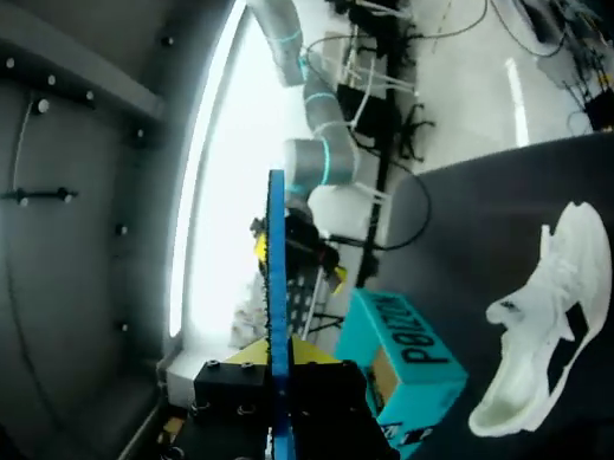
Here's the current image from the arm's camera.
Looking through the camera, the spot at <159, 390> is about 280.4 cm away.
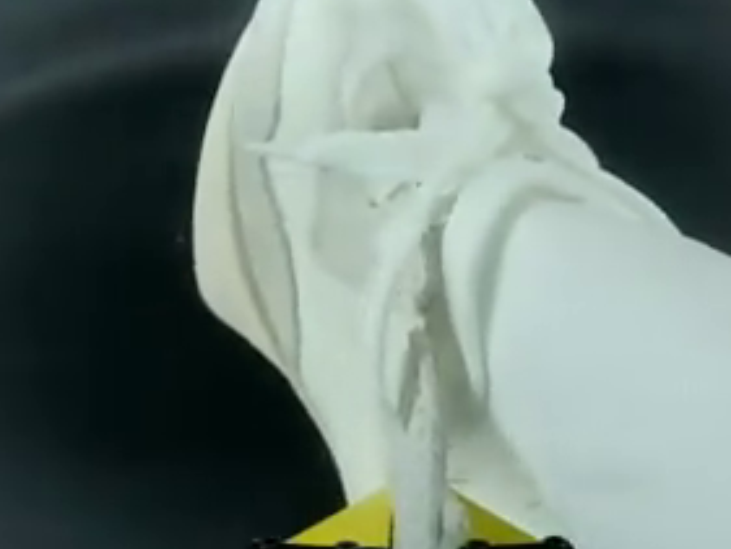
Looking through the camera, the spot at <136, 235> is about 21.5 cm away.
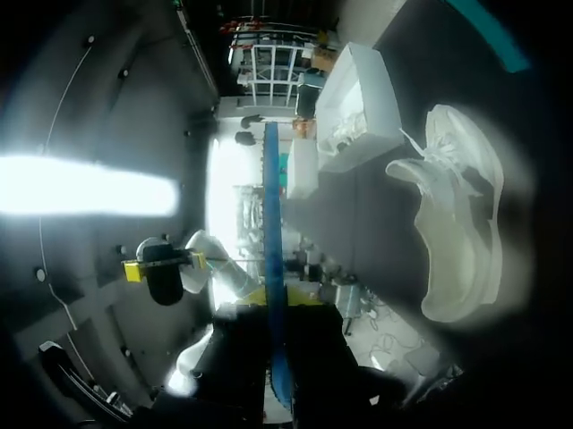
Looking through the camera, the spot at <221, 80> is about 389.3 cm away.
